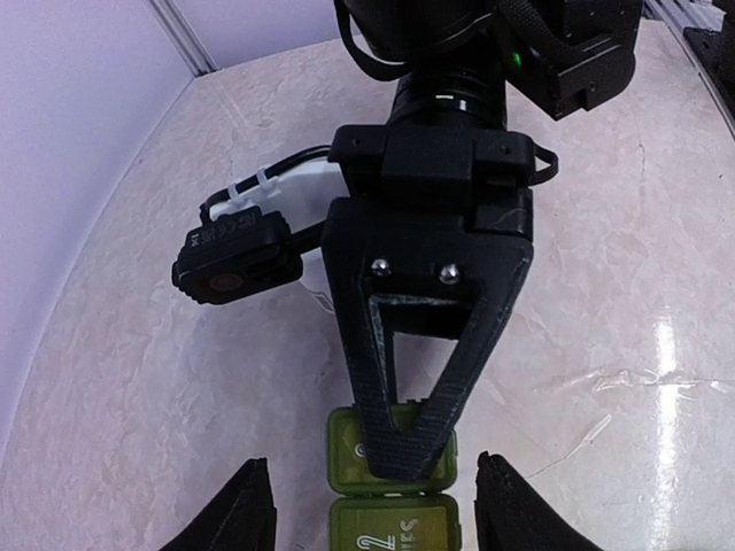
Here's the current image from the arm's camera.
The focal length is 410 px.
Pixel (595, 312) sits 21.2 cm from the camera.
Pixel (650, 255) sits 21.6 cm from the camera.
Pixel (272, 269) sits 16.2 cm from the camera.
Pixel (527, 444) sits 19.0 cm from the camera.
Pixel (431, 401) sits 11.3 cm from the camera.
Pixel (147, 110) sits 55.0 cm from the camera.
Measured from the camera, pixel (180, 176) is 42.6 cm away.
